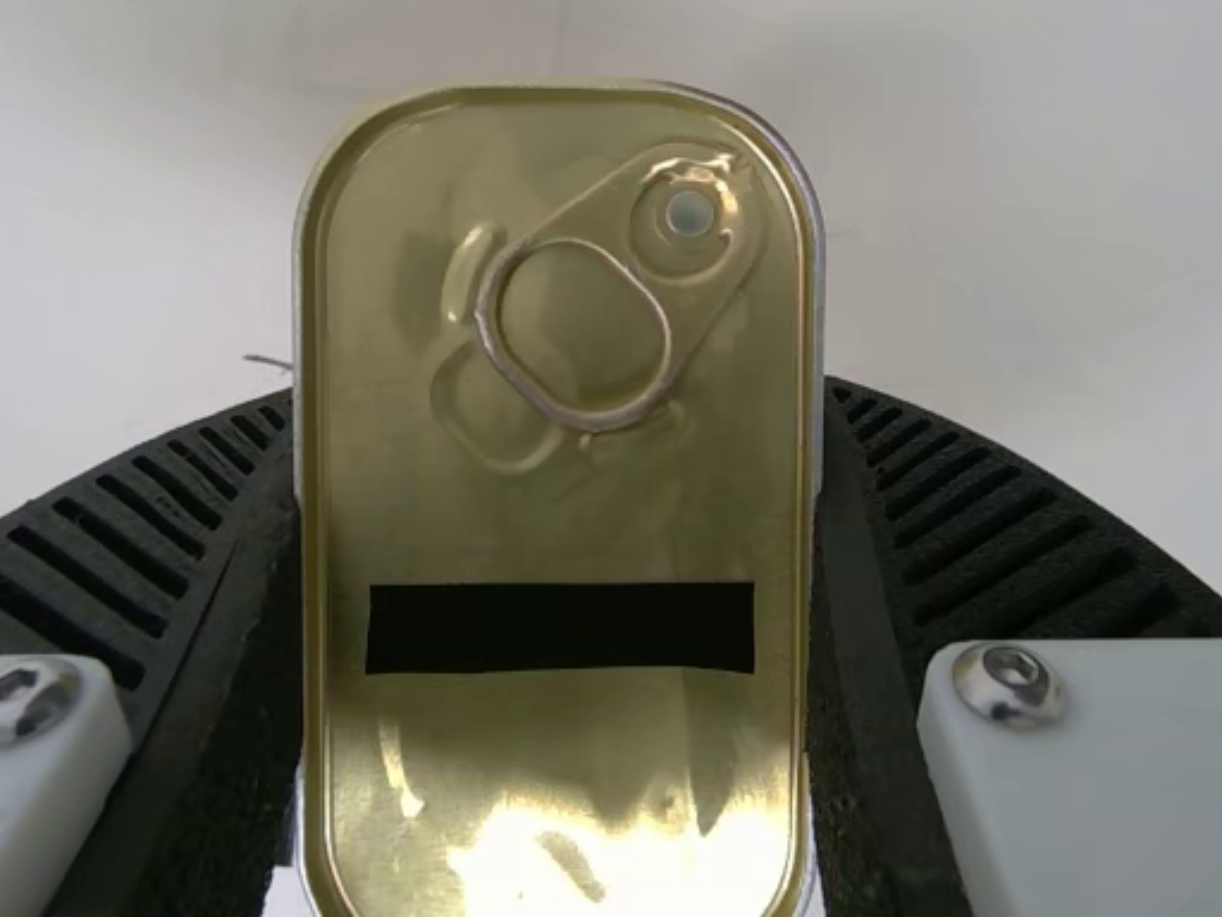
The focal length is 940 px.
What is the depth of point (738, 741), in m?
0.096
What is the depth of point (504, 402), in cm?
9.6
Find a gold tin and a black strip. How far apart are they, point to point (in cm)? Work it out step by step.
Gold tin: at (559, 282), depth ≈ 9.6 cm
Black strip: at (442, 629), depth ≈ 9.6 cm
Gap across the image ≈ 3.7 cm
Depth gap = 9.6 - 9.6 = 0.0 cm
Distance = √(gap across the image² + depth gap²) = √(3.7² + 0.0²) = 3.7 cm
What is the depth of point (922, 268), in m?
0.218
